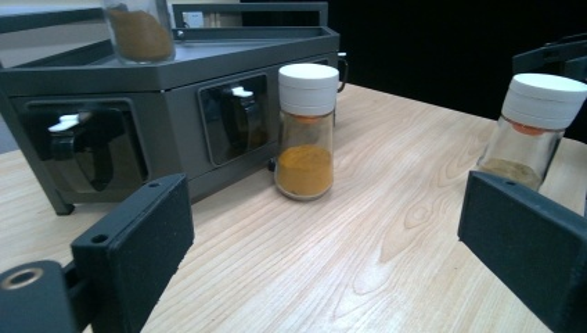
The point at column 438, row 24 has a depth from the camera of 80.0 centimetres.
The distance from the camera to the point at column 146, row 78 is 24.8 centimetres.
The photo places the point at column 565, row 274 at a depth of 6.5 centimetres.
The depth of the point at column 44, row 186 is 29.5 centimetres.
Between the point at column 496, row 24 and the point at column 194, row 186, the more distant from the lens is the point at column 496, row 24.
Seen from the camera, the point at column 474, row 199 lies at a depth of 9.2 centimetres.
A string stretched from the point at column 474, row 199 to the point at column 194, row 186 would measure 26.6 centimetres.
